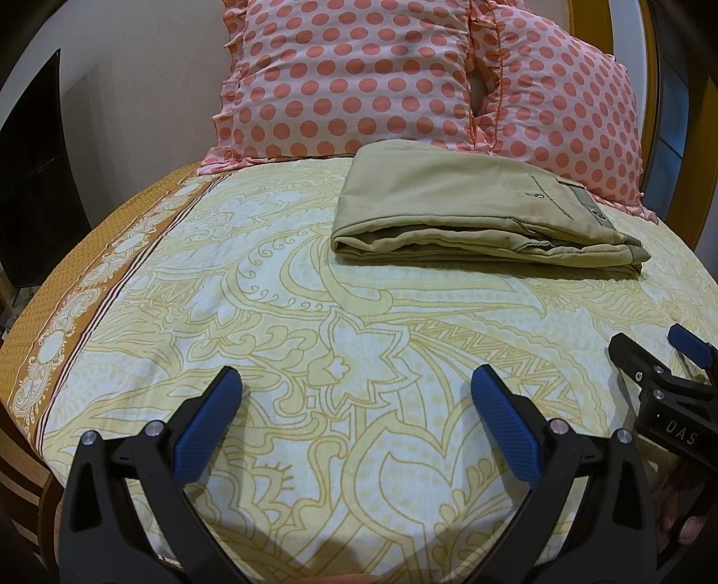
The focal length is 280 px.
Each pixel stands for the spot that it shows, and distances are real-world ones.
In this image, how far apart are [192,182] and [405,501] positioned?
476 mm

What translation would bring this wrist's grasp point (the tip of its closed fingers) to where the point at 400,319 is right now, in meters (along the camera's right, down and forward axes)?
(0.023, -0.022, 0.012)

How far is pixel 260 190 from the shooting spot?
11.45 inches

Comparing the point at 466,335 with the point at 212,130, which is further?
the point at 212,130

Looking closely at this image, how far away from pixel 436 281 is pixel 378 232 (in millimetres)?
48

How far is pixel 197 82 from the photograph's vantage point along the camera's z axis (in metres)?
0.395

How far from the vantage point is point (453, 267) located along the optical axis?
0.178 m

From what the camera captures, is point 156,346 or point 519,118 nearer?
point 156,346

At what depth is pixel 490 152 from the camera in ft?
1.251

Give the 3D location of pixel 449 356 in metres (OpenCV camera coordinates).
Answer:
(0.044, 0.029, 0.125)

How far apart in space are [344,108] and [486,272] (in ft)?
1.107

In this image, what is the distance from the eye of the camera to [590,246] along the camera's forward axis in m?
0.170

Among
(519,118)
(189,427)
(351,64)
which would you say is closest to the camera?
(189,427)

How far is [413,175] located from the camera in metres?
0.253

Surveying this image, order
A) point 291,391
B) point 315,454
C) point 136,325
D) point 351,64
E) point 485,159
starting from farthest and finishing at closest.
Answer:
point 351,64
point 485,159
point 136,325
point 291,391
point 315,454

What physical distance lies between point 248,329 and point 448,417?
106 mm

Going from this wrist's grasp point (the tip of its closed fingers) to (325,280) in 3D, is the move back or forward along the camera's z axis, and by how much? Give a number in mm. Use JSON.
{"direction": "forward", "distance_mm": 36}

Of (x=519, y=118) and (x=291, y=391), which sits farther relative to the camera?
(x=519, y=118)

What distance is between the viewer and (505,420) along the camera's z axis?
0.077m

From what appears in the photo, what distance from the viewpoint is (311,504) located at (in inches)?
3.03

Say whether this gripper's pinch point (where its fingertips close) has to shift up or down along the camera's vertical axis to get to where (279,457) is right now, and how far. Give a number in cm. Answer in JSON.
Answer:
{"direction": "down", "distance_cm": 2.8}

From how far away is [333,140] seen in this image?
37.9 centimetres

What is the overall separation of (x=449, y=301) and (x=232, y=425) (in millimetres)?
130

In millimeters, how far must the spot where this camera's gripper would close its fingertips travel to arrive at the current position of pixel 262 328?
53

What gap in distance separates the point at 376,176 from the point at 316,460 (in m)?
0.242

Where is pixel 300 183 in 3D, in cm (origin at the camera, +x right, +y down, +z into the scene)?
(-6.7, -13.0, 30.0)

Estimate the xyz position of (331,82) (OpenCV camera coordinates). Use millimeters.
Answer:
(-40, -328, 332)
